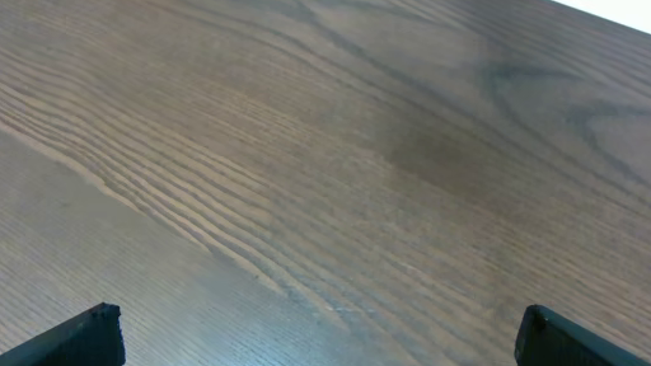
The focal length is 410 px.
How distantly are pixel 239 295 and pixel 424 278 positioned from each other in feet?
0.507

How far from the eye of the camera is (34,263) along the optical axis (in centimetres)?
37.2

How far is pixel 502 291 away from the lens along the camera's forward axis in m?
0.332

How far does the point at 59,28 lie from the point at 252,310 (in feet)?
1.210

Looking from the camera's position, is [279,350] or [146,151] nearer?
[279,350]

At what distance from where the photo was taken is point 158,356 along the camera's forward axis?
0.342 metres

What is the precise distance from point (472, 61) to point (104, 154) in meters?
0.360

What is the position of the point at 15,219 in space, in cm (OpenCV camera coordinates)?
(-29.8, 3.5, 38.4)

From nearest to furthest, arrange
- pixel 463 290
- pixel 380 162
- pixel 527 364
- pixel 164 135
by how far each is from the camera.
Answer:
pixel 527 364, pixel 463 290, pixel 380 162, pixel 164 135

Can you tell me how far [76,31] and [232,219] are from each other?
10.91 inches

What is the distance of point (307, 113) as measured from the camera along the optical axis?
0.385 m

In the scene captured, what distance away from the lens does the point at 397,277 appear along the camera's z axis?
0.341m

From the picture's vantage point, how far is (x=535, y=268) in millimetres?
334

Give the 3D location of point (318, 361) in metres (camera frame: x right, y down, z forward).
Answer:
(-0.006, 0.143, 0.331)

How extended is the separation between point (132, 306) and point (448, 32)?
1.251ft

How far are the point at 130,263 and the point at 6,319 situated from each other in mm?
124

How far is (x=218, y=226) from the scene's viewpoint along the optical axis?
0.365m

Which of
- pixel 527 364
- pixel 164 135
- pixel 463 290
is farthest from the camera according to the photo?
pixel 164 135

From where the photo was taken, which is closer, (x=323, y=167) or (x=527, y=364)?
(x=527, y=364)

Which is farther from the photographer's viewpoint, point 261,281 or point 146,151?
point 146,151

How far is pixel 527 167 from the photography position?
35.5 centimetres

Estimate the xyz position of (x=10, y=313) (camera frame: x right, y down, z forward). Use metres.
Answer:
(-0.286, 0.118, 0.362)

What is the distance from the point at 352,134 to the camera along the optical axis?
376 millimetres
